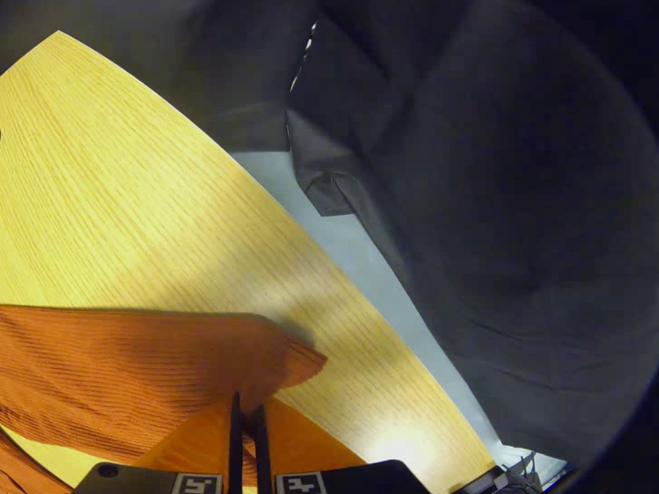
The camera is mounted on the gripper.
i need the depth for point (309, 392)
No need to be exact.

around 13 centimeters

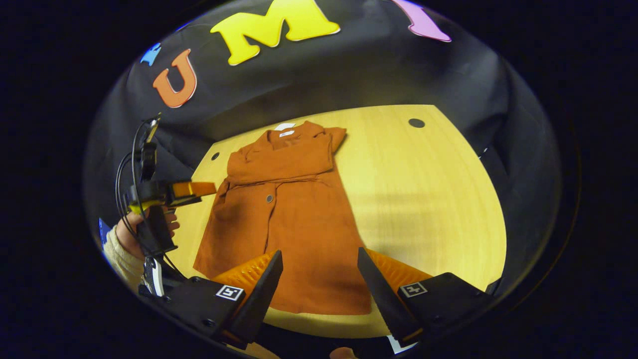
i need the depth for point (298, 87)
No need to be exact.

around 45 centimeters

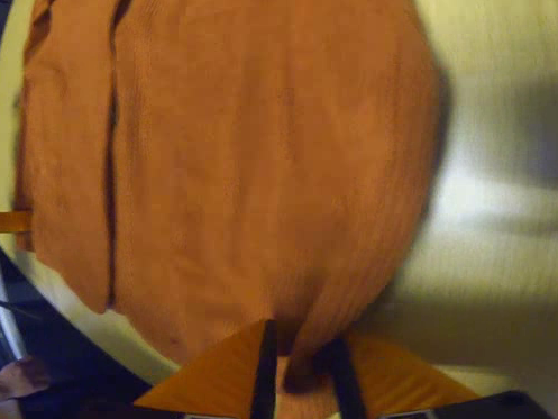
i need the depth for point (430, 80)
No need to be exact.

around 10 centimeters

